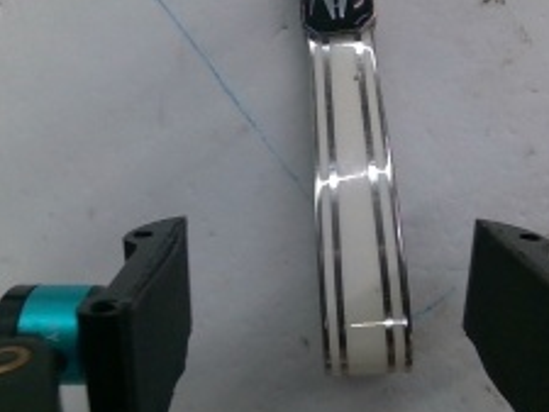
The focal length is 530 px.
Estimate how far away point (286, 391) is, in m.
0.125
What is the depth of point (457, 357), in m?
0.121
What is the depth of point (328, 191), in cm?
10.8
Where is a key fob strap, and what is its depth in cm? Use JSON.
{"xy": [359, 257], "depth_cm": 10.4}
